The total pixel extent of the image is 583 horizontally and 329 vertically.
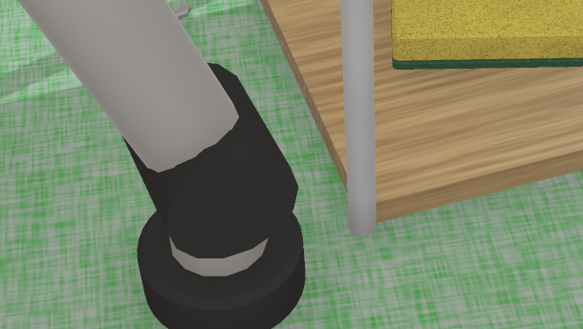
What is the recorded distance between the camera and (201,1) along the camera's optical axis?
856 mm

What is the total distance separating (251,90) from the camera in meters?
0.79

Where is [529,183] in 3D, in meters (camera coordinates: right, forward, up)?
(0.131, 0.726, -0.011)

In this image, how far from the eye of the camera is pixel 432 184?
2.320 ft

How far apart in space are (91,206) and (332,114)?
0.479ft

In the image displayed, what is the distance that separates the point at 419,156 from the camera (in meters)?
0.72

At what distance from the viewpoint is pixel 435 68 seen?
2.527 ft

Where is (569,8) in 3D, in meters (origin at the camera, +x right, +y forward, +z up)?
(0.162, 0.763, 0.091)

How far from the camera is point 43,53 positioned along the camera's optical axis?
0.83 m

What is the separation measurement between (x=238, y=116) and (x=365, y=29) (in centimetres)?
7.1

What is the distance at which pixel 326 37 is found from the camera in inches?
31.41

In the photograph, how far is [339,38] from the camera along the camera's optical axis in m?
0.80
